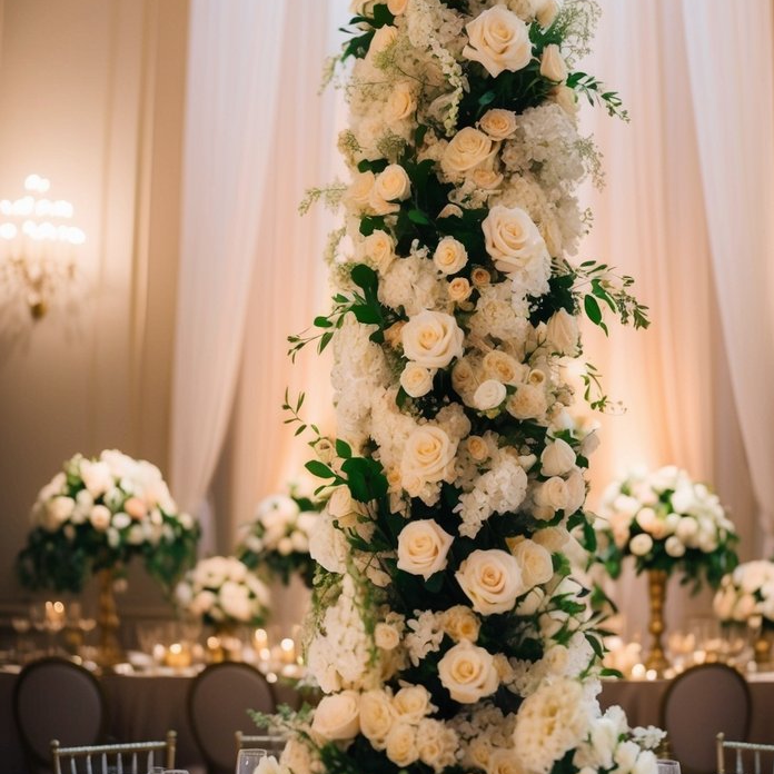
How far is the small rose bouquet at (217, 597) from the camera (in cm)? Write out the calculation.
Edge pixels: (176, 592), (269, 592)
True size ~ 38.9 cm
Apparent size = 269 - 176 = 93 px
Focal length ~ 1430 px
Depth = focal length * true size / apparent size = 1430 * 38.9 / 93 = 598.1 cm
